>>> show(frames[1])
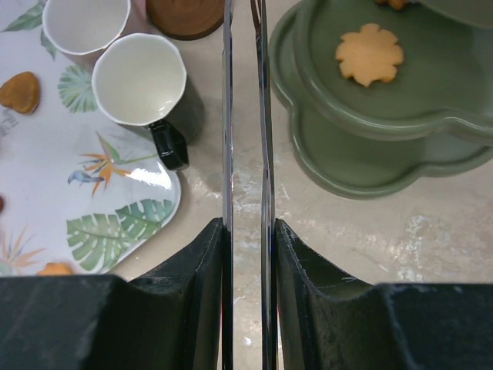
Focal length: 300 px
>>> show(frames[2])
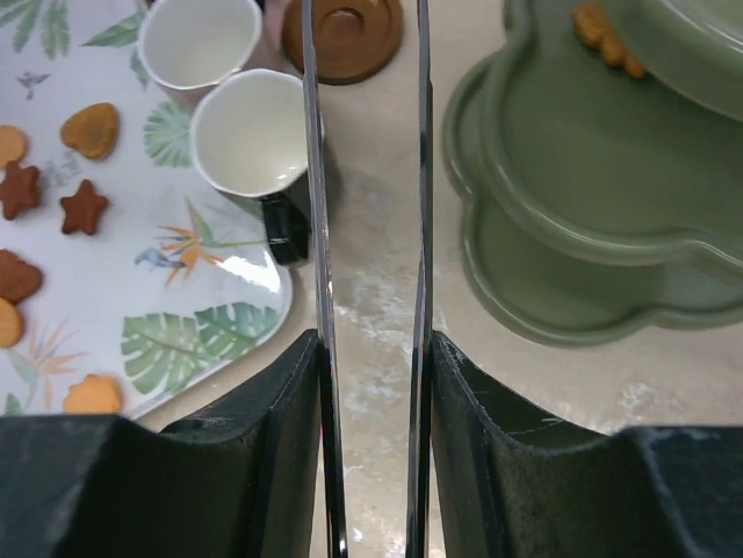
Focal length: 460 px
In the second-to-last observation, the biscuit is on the right.
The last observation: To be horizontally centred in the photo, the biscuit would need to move right.
